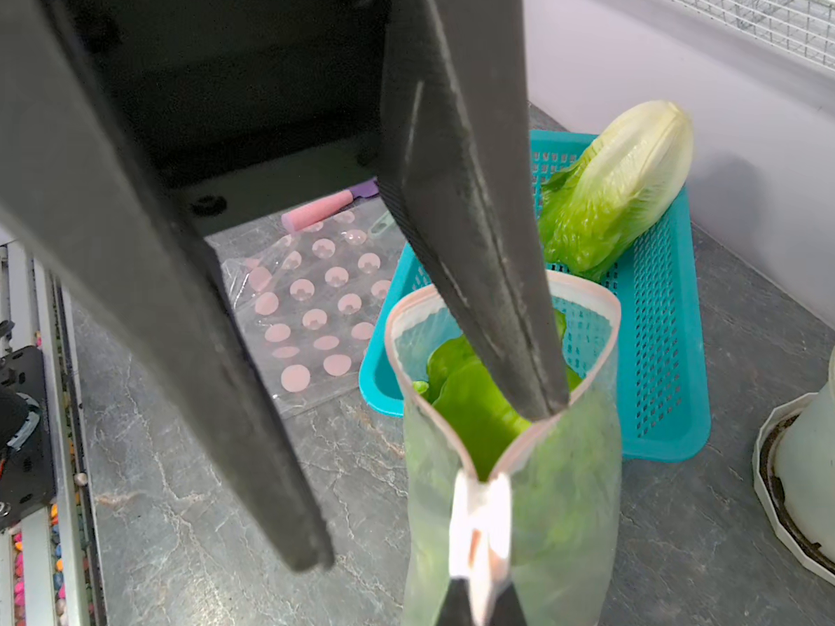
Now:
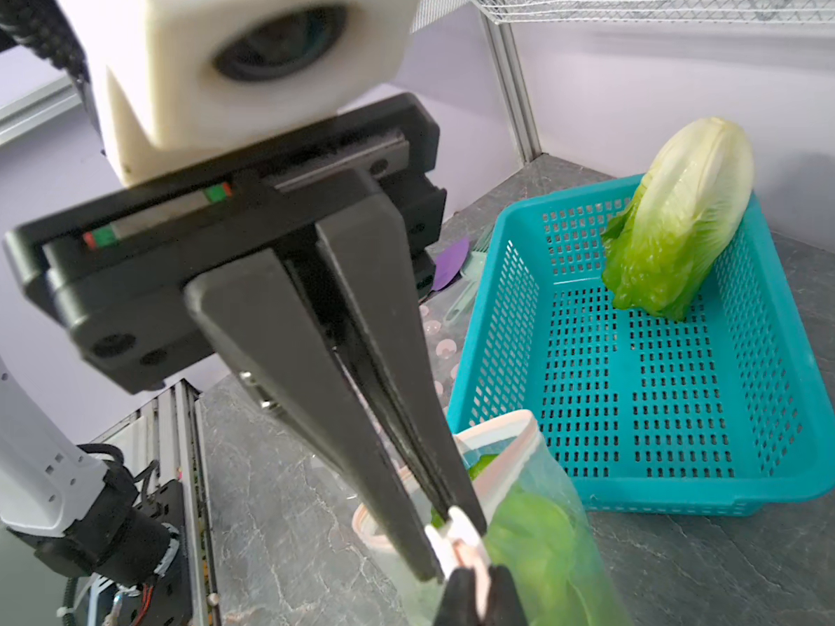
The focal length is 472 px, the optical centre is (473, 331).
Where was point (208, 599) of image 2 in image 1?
[75, 479]
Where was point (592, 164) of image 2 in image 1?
[543, 104]
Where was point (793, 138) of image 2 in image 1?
[726, 139]
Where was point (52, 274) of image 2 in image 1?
moved
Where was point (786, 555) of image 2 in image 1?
[641, 497]
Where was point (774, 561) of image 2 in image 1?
[631, 500]
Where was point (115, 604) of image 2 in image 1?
out of view
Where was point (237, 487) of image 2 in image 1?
[117, 366]
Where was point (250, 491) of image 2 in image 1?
[133, 373]
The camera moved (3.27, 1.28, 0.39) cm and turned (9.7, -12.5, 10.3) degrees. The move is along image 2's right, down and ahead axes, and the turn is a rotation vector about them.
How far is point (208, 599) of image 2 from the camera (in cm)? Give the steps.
In image 1: (75, 479)
Lens distortion: small, but non-square pixels can throw off triangulation
Depth by eye ≈ 48.6 cm
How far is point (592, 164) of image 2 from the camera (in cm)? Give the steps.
In image 1: (543, 104)
Lens distortion: small, but non-square pixels can throw off triangulation
Depth by eye ≈ 78.3 cm
